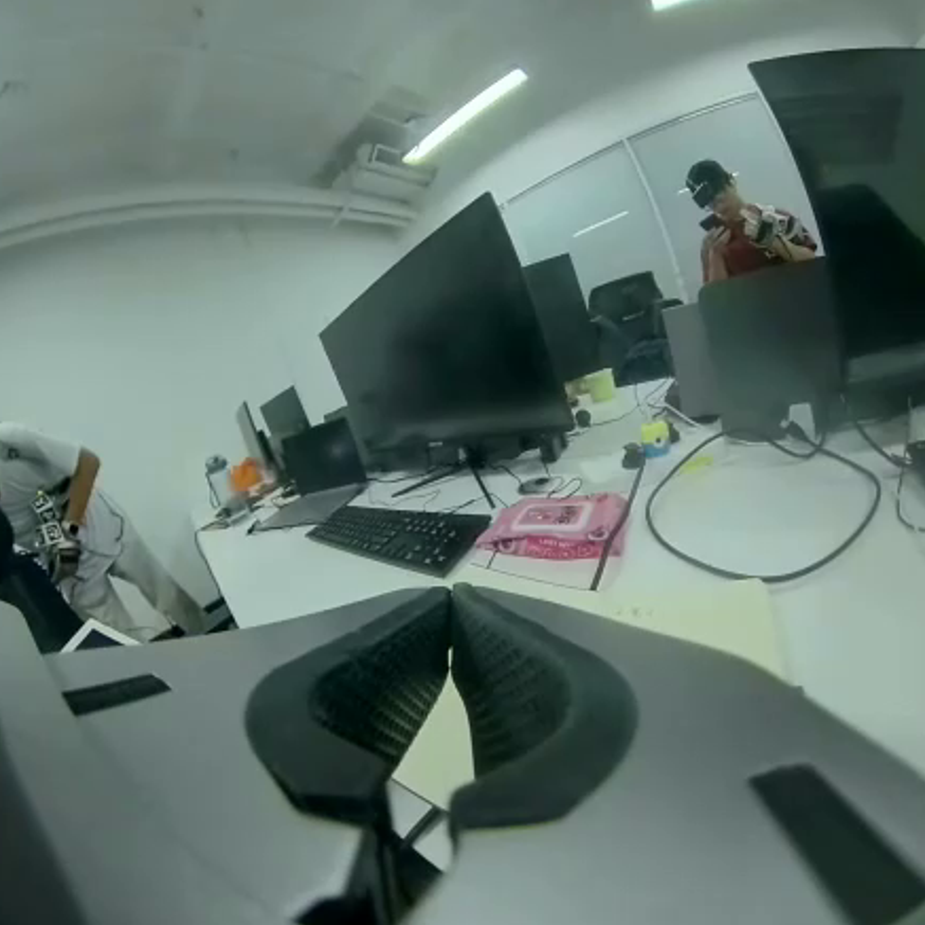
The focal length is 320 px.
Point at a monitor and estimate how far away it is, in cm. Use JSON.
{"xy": [439, 354], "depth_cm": 58.0}
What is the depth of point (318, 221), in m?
3.162
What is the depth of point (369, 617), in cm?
7.9
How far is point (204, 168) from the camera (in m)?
2.088
